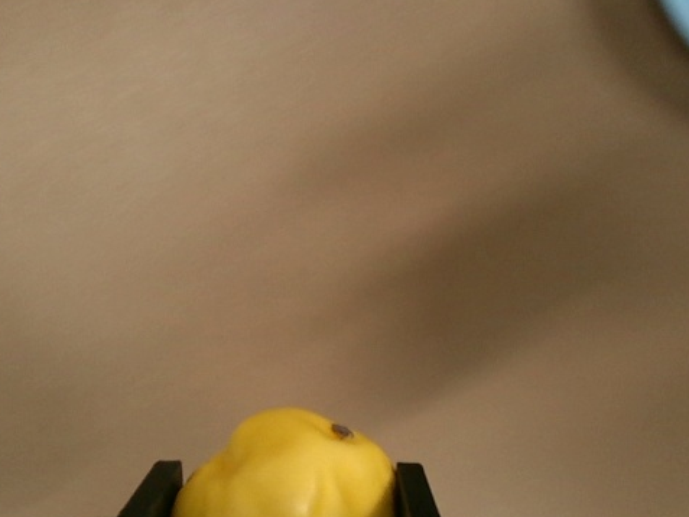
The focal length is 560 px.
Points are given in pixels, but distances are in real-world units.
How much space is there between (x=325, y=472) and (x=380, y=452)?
20 mm

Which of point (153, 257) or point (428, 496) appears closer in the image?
point (428, 496)

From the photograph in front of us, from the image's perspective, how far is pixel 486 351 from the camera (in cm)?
30.4

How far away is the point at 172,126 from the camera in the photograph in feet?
0.896

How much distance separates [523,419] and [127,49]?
0.283 m

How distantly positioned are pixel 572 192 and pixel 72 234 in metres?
0.256

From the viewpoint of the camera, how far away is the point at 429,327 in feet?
0.987

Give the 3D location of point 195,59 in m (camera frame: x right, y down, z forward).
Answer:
(-0.070, -0.093, 0.265)

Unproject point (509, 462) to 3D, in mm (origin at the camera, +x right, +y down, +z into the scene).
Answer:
(96, 120, 324)

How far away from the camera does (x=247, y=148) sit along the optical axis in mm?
276

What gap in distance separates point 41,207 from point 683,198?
0.324 metres

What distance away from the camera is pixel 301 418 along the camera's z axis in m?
0.137

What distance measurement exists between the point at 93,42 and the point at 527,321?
257mm

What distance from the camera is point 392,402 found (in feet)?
1.028

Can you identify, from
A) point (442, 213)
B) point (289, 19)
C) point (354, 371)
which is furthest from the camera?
point (354, 371)

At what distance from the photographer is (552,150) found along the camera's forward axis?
27.5cm

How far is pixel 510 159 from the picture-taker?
276 millimetres

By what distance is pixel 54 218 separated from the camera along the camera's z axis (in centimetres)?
28.6

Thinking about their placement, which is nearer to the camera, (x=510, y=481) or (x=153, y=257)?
(x=153, y=257)

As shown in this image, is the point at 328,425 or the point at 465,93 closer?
the point at 328,425

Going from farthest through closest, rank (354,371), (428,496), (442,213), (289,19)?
(354,371) → (442,213) → (289,19) → (428,496)

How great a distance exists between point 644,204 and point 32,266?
1.043 ft

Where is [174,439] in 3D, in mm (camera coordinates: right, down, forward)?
(-101, 107, 322)
